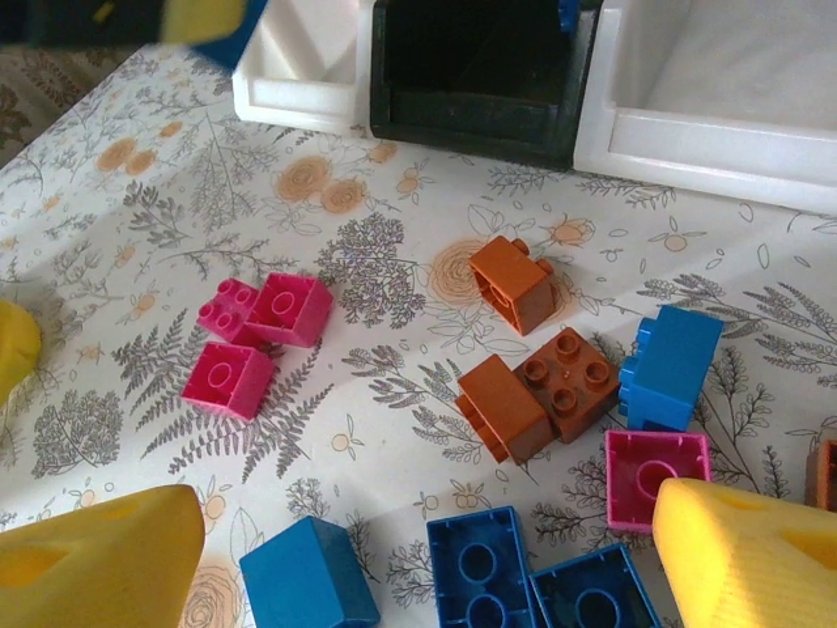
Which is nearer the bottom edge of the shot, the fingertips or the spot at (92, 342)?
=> the fingertips
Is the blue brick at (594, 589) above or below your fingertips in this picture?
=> below
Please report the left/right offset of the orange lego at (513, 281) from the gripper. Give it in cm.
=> right: 3.7
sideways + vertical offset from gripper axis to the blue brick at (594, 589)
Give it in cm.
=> right: 5.2, down: 7.0
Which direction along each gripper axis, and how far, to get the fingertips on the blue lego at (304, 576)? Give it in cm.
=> left: 4.2, down: 8.5, forward: 5.2
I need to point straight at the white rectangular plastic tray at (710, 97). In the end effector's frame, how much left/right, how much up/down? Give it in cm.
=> right: 15.2, up: 6.2
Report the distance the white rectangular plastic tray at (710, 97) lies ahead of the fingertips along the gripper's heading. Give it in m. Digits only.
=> 0.218
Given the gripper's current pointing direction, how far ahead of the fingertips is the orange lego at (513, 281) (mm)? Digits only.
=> 127
